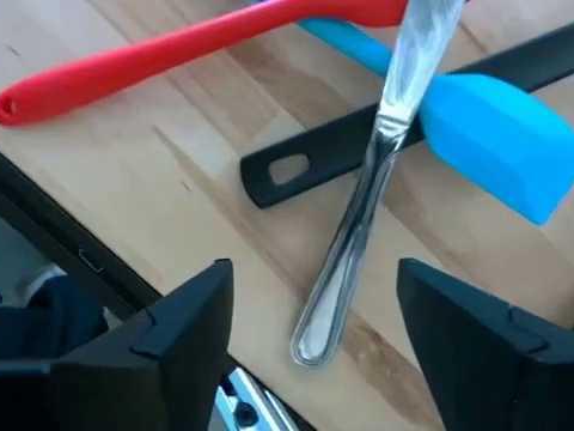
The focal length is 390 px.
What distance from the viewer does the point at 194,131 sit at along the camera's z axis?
16.4 cm

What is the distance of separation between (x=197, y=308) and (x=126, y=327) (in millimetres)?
13

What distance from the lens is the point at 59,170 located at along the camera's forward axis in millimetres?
161

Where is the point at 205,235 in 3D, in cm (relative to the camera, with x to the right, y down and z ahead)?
(-3.5, 0.8, 16.7)

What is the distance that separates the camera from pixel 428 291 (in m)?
0.09

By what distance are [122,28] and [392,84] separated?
11.2cm

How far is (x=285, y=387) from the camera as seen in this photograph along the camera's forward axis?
176 millimetres

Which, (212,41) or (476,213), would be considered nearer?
(212,41)

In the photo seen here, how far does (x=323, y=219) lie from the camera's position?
170 millimetres

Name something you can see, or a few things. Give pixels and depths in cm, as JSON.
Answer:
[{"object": "blue spatula", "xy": [505, 126], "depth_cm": 14.6}, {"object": "red spatula", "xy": [170, 54], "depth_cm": 15.1}]

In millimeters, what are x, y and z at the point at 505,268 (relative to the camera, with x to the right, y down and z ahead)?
(100, 24, 178)

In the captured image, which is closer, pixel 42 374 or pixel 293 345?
pixel 42 374

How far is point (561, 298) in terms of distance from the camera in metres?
0.18

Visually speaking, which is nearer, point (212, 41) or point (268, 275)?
point (212, 41)

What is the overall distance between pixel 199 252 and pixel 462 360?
0.12m

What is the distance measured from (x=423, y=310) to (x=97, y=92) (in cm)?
14.5

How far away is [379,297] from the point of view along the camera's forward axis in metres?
0.18

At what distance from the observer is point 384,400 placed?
0.590 ft
